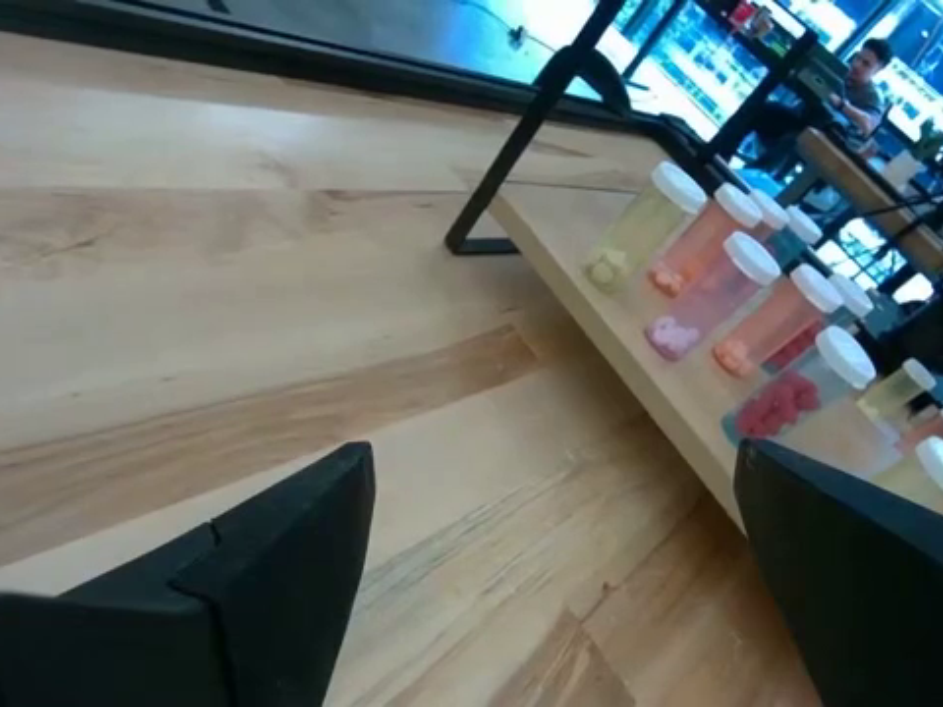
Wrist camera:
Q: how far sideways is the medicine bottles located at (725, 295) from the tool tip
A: 9.0 centimetres to the right.
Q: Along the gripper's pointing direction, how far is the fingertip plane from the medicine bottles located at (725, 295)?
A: Roughly 17.6 centimetres.
